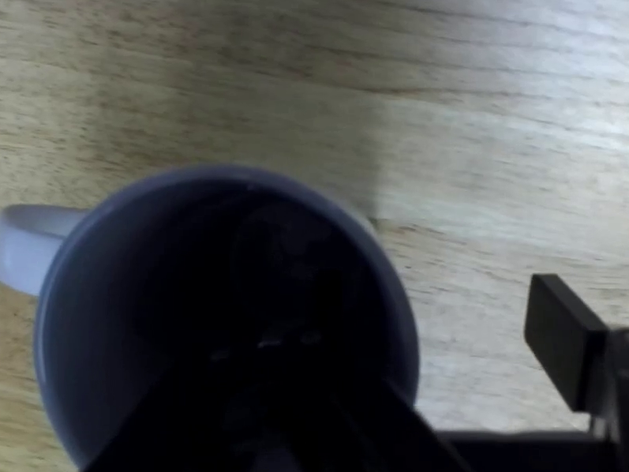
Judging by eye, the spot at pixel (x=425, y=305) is 24.8 cm from the camera.
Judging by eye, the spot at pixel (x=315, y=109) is 24.1 cm from the camera.
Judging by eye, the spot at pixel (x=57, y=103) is 25.3 cm from the camera.
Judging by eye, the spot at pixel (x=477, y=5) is 22.9 cm from the camera.
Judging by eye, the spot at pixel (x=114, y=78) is 24.9 cm from the camera.
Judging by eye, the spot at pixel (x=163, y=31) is 24.4 cm from the camera.
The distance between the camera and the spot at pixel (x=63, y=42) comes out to 24.9 cm.
